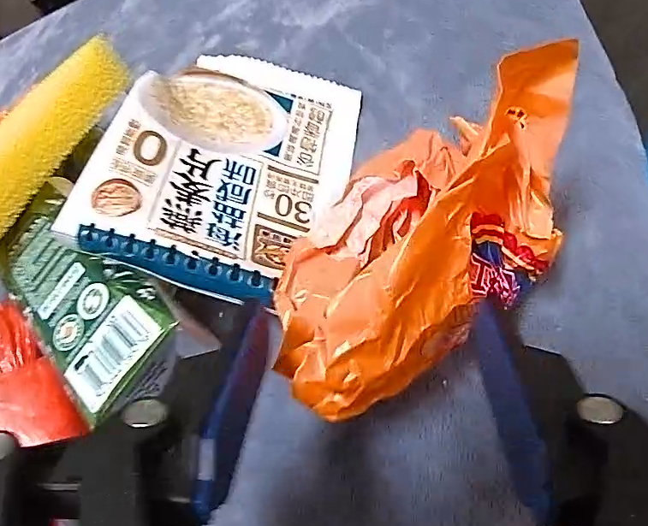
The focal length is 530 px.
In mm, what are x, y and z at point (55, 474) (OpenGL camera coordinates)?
(-44, -36, -74)

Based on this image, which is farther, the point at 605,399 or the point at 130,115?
the point at 130,115

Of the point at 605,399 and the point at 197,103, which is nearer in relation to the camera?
the point at 605,399

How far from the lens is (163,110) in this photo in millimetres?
188

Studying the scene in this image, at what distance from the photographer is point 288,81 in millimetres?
222

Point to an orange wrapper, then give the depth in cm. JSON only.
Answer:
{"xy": [403, 281], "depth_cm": 11.2}

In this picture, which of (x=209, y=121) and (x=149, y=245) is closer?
(x=149, y=245)

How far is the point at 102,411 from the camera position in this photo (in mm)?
137

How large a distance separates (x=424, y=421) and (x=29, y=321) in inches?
5.32

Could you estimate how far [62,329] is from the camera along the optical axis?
0.502 feet

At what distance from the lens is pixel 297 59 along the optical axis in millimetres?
262

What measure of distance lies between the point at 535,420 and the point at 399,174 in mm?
98

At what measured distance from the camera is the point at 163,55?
311 millimetres

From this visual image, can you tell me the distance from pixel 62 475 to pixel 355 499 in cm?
10.0

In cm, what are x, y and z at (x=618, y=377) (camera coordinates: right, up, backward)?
(8.7, -3.8, -14.1)

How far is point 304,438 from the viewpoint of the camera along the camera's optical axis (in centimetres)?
16.6

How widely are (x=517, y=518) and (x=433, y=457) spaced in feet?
0.104

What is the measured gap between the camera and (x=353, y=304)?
113 mm
